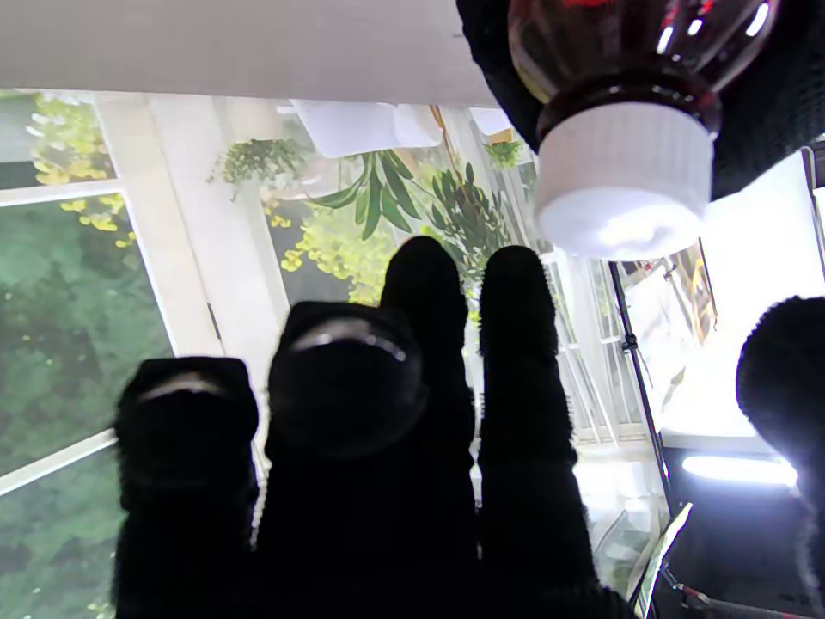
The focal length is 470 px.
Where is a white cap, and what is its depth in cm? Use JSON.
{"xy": [626, 156], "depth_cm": 8.2}
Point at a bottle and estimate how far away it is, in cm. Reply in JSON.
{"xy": [626, 63], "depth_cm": 8.8}
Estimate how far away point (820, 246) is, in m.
2.867
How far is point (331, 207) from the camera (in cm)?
59.3
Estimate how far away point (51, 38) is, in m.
0.315
